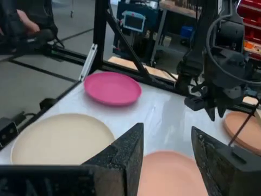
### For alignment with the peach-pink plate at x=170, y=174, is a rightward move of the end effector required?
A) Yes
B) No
A) Yes

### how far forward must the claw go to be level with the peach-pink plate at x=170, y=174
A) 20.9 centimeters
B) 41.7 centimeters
A) 20.9 centimeters

